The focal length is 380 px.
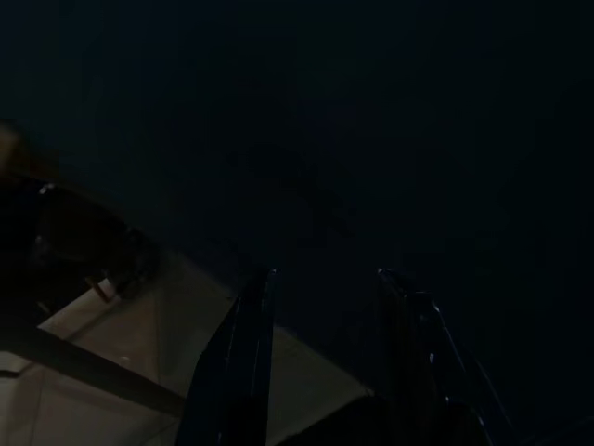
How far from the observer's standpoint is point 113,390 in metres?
0.552

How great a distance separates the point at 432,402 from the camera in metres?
0.068

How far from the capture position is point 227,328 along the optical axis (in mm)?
81

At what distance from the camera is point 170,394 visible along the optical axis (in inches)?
24.32

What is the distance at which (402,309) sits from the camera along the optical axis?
8.8 cm

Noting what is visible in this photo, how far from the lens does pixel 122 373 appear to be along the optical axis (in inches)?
22.31

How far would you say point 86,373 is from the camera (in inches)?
20.82

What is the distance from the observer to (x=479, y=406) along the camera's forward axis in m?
0.063

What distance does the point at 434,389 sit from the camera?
0.223 ft
